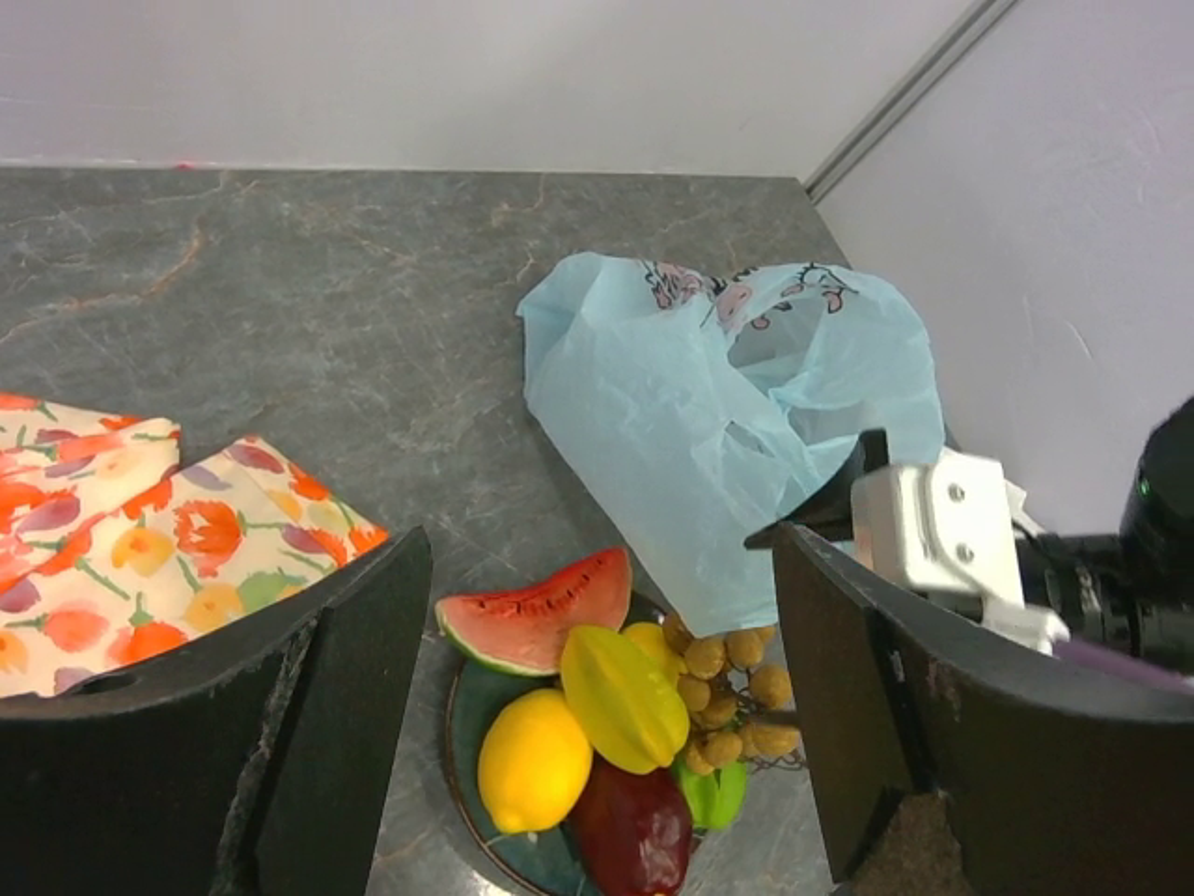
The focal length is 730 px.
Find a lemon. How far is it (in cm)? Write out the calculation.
Pixel: (536, 755)
Edges: (504, 709), (559, 820)
Span in the image = √((559 − 504)² + (820 − 709)²) = 124 px
Actual span ≈ 7.1 cm
Depth = focal length × actual span / span in the image = 730 × 7.1 / 124 = 41.8 cm
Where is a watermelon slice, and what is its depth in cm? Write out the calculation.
Pixel: (512, 630)
Edges: (532, 587), (557, 671)
Span in the image = √((557 − 532)² + (671 − 587)²) = 88 px
Actual span ≈ 5.7 cm
Depth = focal length × actual span / span in the image = 730 × 5.7 / 88 = 47.3 cm
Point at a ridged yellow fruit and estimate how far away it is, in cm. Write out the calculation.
Pixel: (627, 708)
Edges: (581, 625), (662, 766)
Span in the image = √((662 − 581)² + (766 − 625)²) = 163 px
Actual span ≈ 9.6 cm
Depth = focal length × actual span / span in the image = 730 × 9.6 / 163 = 43.0 cm
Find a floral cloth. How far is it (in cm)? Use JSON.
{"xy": [234, 532], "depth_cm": 43.4}
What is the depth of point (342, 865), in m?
0.100
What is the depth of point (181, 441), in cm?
47.9
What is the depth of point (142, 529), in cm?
41.2
